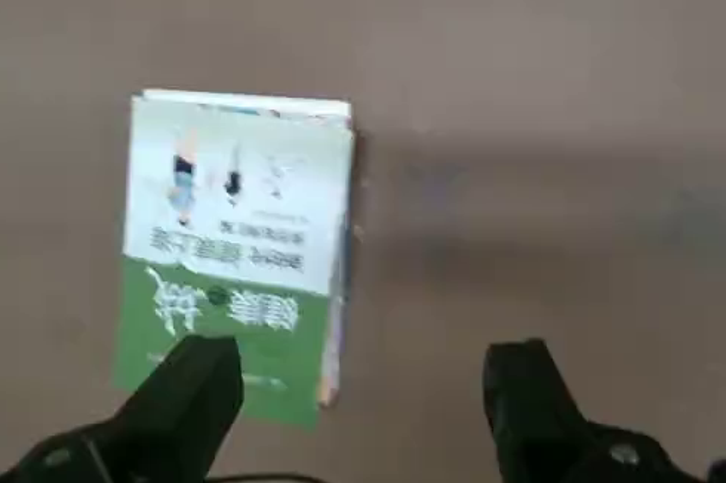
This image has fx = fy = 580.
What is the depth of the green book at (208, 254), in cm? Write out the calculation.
Physical size: about 17.6 cm
Edges: (124, 249), (345, 264)
Size in pixels = sqrt((345 - 124)^2 + (264 - 249)^2) = 222 px
Depth = focal length * physical size / size in pixels = 580 * 17.6 / 222 = 46.0 cm
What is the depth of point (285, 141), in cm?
42.7
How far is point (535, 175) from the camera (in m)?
0.442
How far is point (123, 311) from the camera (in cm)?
46.3
